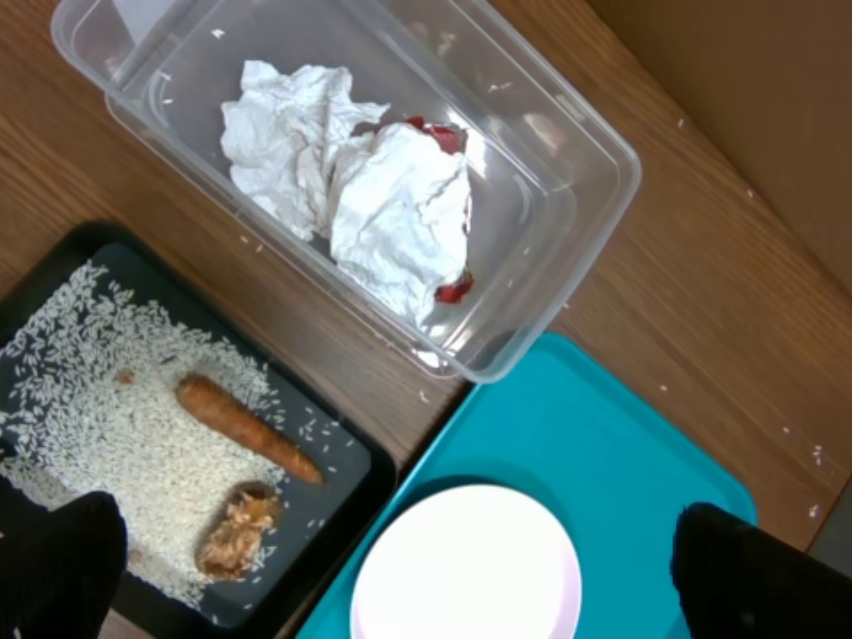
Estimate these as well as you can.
- If the hand keeps moving straight where it points, how far until the fingertips are level with the bare teal tray at column 554, row 435 in mm? No need to be exact. Digits only.
= 315
- fingers to the carrot stick at column 208, row 402 how far
Measure in mm. No need to be exact. Digits only.
= 316
- lateral offset of the bare teal tray at column 554, row 435 from the gripper fingers in mm? No need to be exact.
= right 125
